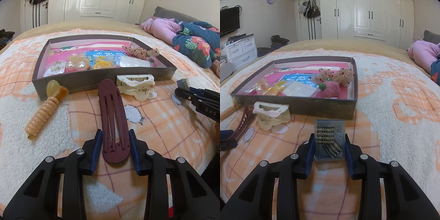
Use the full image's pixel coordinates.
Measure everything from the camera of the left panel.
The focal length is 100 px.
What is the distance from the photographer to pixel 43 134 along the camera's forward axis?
0.103 metres

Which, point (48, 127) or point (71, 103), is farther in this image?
point (71, 103)

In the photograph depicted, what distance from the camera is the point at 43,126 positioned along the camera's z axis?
108 mm

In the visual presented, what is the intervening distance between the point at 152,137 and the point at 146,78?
0.345 feet

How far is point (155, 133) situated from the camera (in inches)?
4.92

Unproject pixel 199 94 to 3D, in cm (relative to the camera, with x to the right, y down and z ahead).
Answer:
(19.1, -3.2, 16.2)

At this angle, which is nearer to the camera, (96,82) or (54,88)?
(54,88)

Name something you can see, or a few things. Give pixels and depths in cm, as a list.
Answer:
- fleecy orange-and-white blanket (157,121): 13.7 cm

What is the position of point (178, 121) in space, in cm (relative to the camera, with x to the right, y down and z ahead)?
(11.1, 1.9, 14.2)

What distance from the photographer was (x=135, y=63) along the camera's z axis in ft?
0.666

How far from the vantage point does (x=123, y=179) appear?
8.7 cm

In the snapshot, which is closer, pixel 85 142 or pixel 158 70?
pixel 85 142

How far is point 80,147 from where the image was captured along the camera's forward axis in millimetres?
103

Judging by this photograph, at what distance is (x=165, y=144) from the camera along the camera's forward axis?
115mm

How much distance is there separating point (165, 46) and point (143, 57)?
0.486 metres

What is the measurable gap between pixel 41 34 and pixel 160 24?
95.0 centimetres

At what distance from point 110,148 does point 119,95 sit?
0.069 m

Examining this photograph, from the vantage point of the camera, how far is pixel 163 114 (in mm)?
149
